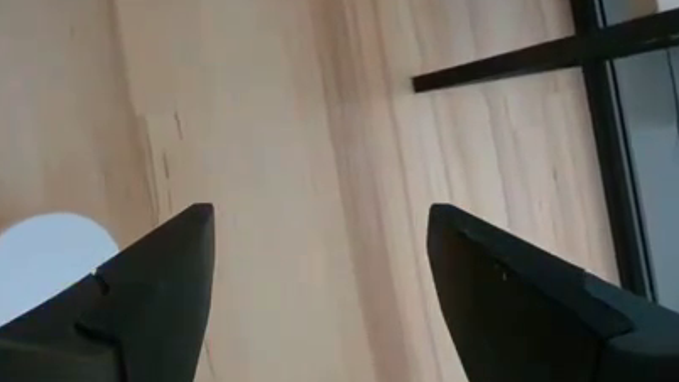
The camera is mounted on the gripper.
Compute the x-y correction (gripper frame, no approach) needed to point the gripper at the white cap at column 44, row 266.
8.6 centimeters left; 4.7 centimeters down
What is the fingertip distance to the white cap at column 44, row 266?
11.1 centimeters
